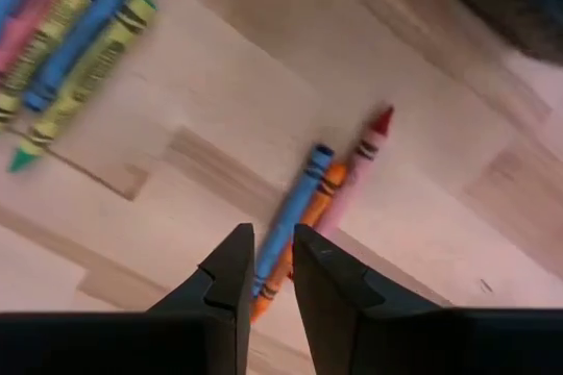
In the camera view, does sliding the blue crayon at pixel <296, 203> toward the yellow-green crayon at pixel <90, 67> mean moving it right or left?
left
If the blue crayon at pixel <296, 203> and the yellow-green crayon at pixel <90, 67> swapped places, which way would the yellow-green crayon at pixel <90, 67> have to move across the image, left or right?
right
